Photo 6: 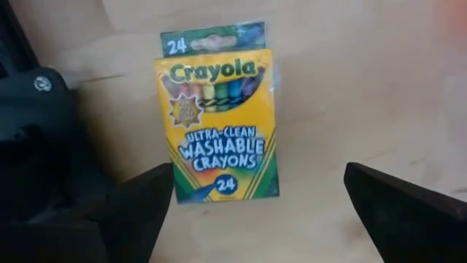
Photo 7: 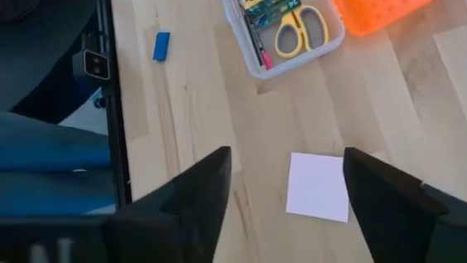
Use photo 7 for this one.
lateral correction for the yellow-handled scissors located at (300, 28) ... right
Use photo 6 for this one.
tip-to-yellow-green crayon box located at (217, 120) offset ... 21 mm to the left, 15 mm up, 39 mm forward
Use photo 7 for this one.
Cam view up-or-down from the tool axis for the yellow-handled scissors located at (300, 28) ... up
